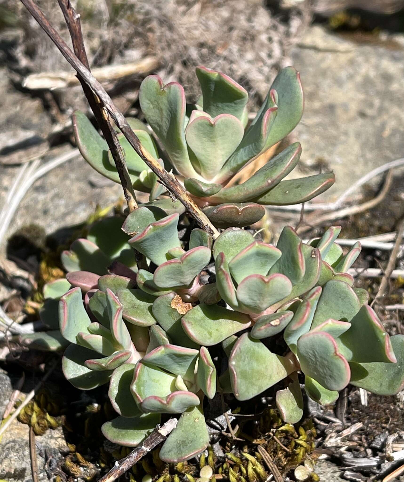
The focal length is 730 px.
[request] Which of the succulent plant at pixel (213, 145) and the heart-shaped leaf at pixel (166, 118) is the physically bigger object? Return JSON.
[reply] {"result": "succulent plant"}
